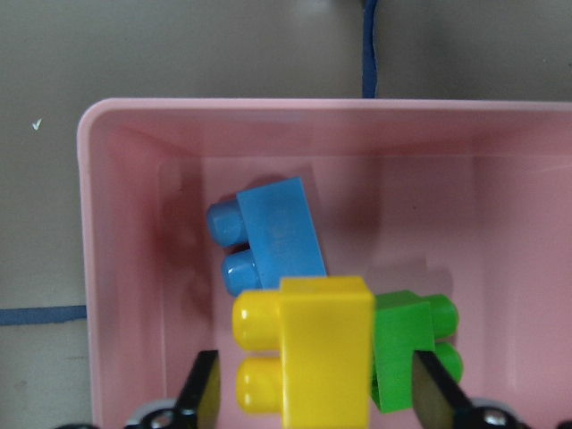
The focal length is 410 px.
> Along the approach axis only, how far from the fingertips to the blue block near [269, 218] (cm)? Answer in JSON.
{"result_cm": 7.9}
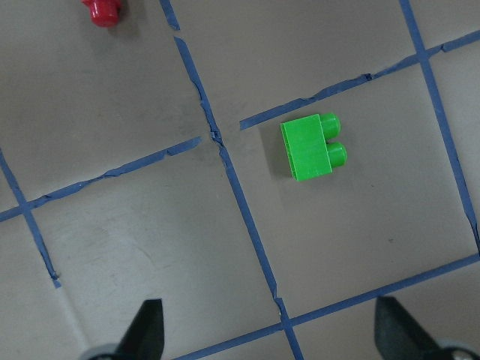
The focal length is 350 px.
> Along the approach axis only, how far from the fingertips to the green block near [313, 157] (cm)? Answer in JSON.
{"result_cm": 20.5}
